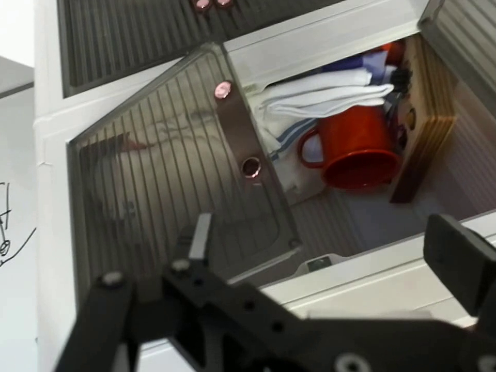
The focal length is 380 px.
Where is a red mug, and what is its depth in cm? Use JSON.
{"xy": [356, 132], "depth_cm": 43.2}
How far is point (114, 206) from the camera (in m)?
0.344
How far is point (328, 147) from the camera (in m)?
0.453
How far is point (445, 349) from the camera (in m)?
0.086
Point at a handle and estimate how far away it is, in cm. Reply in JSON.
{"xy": [237, 126], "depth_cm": 30.7}
